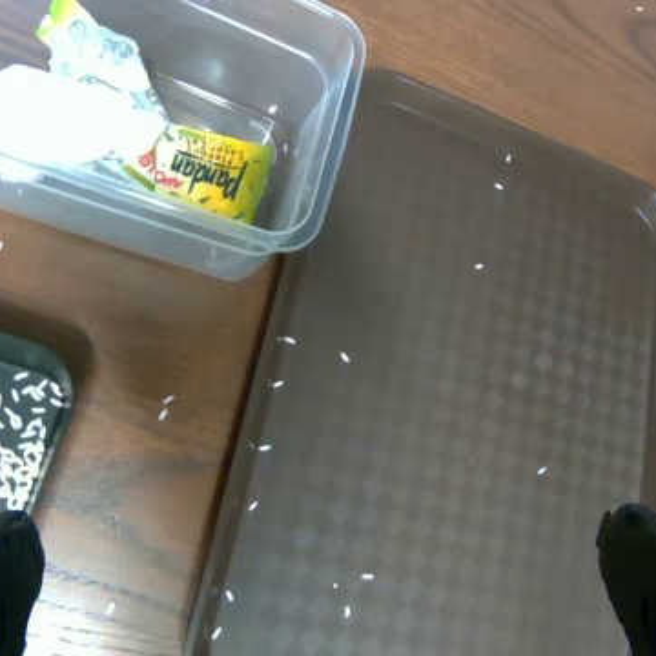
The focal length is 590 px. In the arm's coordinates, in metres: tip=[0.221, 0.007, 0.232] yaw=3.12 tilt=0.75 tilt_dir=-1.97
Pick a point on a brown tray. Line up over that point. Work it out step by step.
Brown tray: at (441, 452)
Spot straight below the gripper: (174, 486)
Offset right in the picture ≈ 0.160 m
Offset up in the picture ≈ 0.020 m
Picture right, in the arm's axes = (cos(yaw), sin(yaw)) = (cos(3.12), sin(3.12)) = (-1.000, 0.022)
Picture up, in the arm's axes = (-sin(yaw), cos(yaw)) = (-0.022, -1.000)
Move = offset right × picture right + offset up × picture up = 0.160 × (-1.000, 0.022) + 0.020 × (-0.022, -1.000) = (-0.160, -0.016) m
New position = tip + move = (0.221, 0.007) + (-0.160, -0.016) = (0.061, -0.009) m
Length of the move = √((-0.160)² + (-0.016)²) = 0.161 m
Lined up before the move (within 0.02 m)? 0.161 ≥ 0.02, so no
